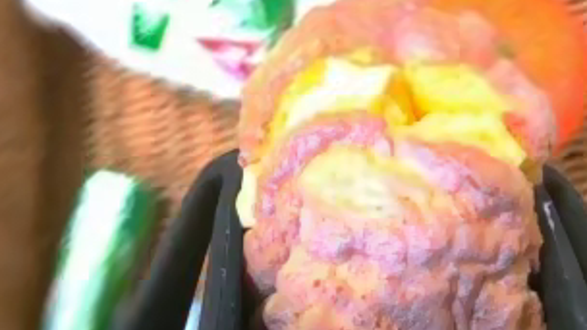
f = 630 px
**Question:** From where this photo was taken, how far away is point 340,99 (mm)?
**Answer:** roughly 109 millimetres

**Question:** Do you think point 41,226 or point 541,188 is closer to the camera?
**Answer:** point 541,188

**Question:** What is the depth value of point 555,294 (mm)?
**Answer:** roughly 101 millimetres

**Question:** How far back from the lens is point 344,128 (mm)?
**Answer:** roughly 105 millimetres

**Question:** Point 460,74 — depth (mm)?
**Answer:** roughly 110 millimetres

